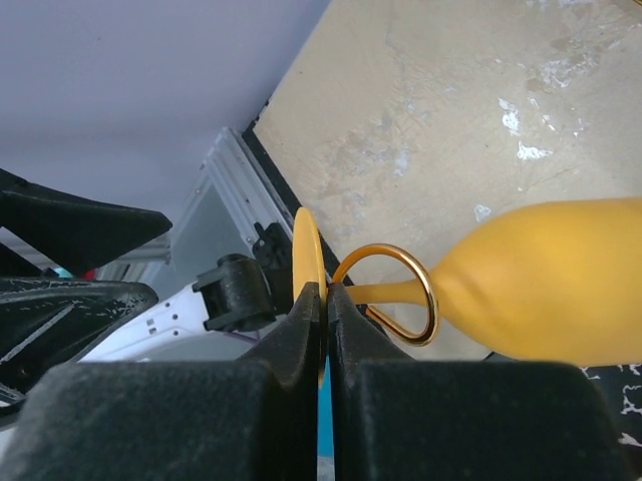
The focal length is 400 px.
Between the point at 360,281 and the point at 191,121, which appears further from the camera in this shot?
the point at 191,121

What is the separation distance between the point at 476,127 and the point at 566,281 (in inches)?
11.30

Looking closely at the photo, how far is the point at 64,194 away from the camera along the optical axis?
0.226 meters

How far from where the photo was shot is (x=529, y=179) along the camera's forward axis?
14.52 inches

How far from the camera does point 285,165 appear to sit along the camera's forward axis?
577 millimetres

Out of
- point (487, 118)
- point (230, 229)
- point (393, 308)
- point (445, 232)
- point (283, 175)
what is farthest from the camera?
point (230, 229)

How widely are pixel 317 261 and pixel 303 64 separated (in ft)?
1.558

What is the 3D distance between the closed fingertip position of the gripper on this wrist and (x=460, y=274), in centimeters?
6.0

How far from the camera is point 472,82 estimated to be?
0.398 meters

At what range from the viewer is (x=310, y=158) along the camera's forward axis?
1.788 ft

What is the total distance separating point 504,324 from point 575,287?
30mm

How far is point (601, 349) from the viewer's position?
0.155 metres

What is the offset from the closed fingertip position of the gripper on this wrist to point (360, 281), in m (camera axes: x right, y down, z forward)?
(0.043, 0.029, 0.352)

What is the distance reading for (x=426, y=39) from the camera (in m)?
0.427

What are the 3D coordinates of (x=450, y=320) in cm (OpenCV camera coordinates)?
(5.3, 3.2, 17.0)

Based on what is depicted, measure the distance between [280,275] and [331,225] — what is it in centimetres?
9.4

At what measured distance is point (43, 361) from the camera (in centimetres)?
19.0

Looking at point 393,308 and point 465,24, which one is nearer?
point 465,24

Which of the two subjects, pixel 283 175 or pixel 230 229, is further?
pixel 230 229

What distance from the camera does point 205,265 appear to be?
0.721 m

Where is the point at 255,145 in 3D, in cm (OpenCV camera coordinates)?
(-11.5, -15.9, 62.7)

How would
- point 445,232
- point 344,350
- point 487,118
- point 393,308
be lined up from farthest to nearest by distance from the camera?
point 393,308 > point 445,232 > point 487,118 > point 344,350

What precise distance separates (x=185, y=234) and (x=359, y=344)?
73.2 centimetres

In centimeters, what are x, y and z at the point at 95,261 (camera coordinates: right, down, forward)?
(-14.6, 1.0, 24.5)

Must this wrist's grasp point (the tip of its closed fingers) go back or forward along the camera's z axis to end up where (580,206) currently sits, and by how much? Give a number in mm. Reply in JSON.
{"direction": "forward", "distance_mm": 23}

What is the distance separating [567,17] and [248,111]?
45.0 centimetres

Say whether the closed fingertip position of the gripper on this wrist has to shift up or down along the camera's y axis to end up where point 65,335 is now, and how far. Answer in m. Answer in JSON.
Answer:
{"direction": "down", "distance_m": 0.027}
